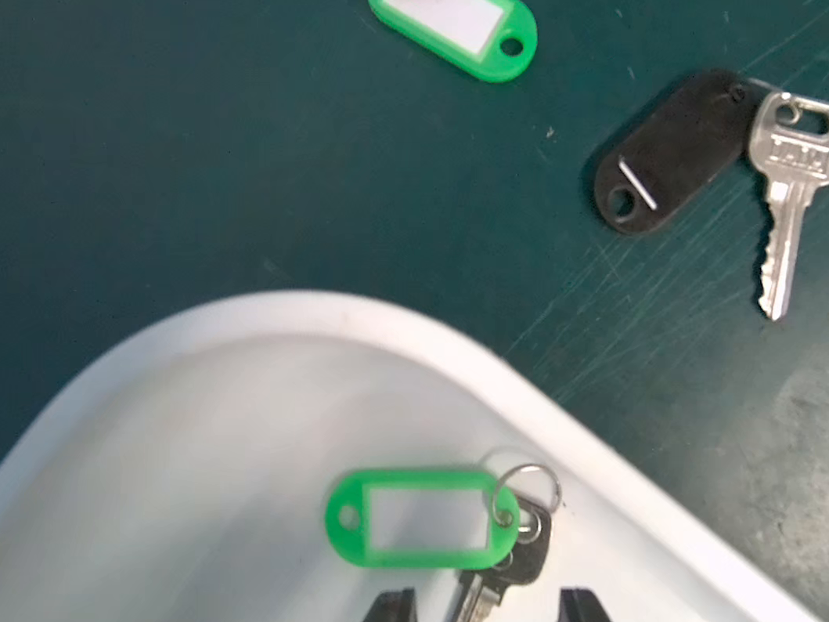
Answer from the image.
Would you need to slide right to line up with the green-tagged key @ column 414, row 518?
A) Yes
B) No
B)
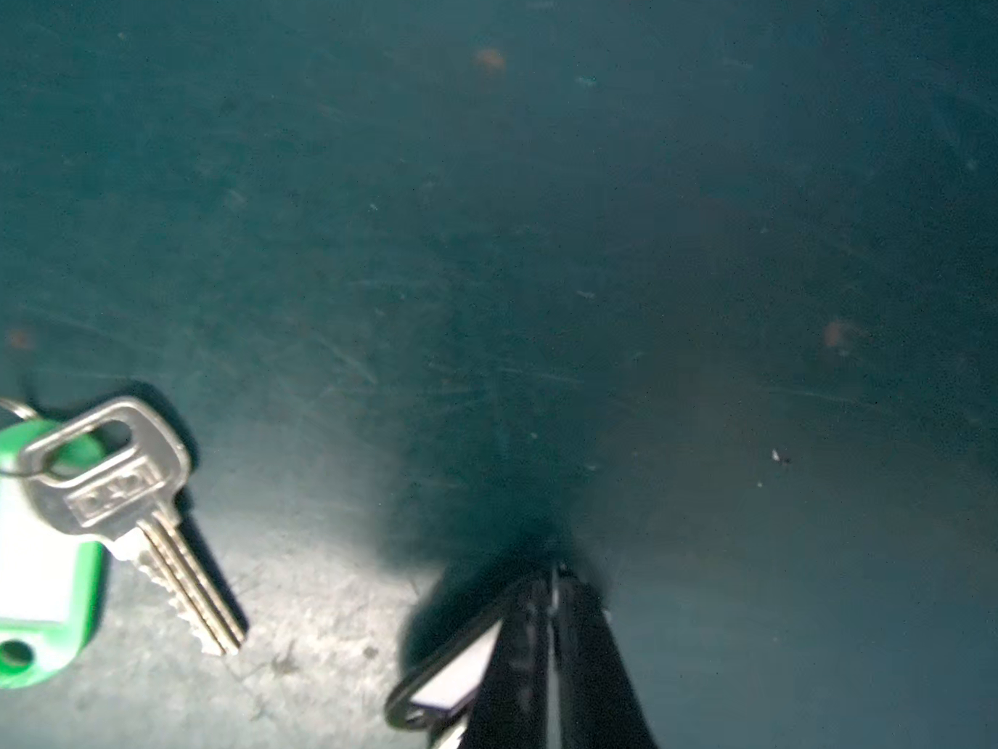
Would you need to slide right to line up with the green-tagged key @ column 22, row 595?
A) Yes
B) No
B)
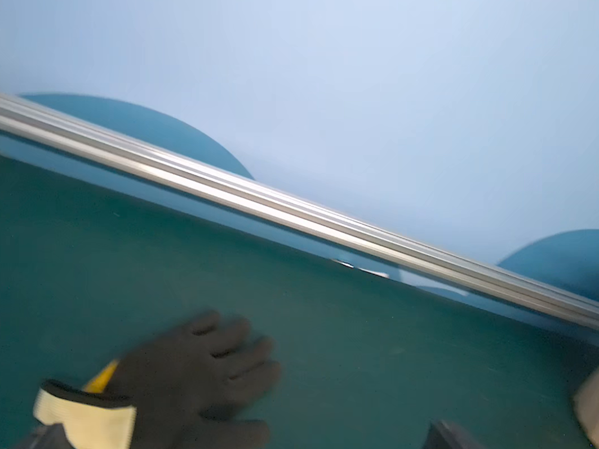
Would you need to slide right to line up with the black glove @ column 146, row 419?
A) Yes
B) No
B)
